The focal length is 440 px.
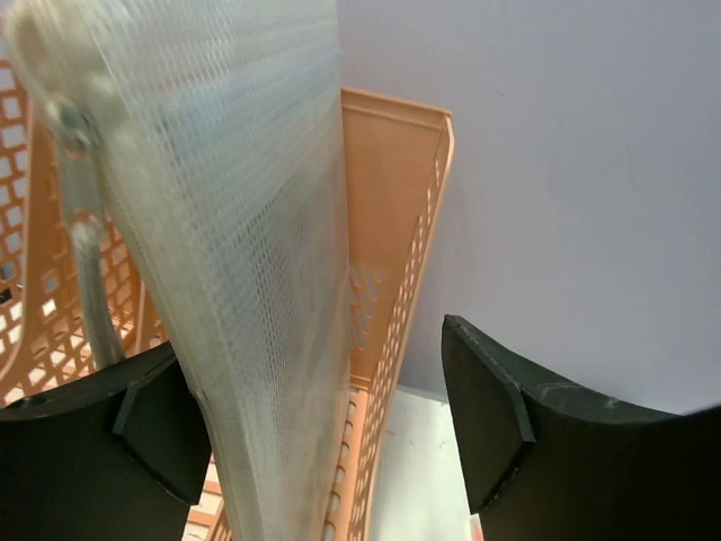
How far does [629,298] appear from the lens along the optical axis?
423 mm

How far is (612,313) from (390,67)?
12.43 inches

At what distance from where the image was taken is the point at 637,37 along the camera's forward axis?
0.32 metres

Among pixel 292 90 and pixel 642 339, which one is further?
pixel 642 339

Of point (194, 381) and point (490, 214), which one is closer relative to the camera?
point (194, 381)

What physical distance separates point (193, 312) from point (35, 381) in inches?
11.84

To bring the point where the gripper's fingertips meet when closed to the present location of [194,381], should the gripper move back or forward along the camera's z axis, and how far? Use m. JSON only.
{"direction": "back", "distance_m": 0.048}

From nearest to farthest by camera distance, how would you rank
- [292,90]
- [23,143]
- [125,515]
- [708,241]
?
[125,515], [292,90], [23,143], [708,241]

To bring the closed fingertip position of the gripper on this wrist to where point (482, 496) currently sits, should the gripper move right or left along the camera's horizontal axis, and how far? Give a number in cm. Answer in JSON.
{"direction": "right", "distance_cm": 3.6}

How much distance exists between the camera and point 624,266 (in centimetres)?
40.8

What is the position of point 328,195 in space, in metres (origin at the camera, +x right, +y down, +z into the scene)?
(-0.013, -0.044, 0.245)

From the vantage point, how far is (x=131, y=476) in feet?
0.27

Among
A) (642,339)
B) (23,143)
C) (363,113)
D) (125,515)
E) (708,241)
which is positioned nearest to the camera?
(125,515)

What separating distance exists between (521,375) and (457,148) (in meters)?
0.32

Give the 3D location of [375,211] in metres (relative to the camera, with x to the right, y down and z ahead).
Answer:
(0.018, -0.048, 0.334)

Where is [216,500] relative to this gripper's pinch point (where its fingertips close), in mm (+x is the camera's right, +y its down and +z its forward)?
(-91, 144, 162)

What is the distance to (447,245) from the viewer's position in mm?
417

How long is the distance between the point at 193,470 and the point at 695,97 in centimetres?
41.9

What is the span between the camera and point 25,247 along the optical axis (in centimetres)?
28.4

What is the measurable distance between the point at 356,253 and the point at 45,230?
220 millimetres

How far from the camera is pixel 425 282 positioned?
439 mm

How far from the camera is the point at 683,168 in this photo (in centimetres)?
36.0

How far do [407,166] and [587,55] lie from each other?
0.538 ft

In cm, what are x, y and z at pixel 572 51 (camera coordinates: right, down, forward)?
(16.6, -16.8, 32.8)

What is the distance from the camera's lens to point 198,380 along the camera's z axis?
102 mm

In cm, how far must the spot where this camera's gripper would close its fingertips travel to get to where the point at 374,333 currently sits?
24.3
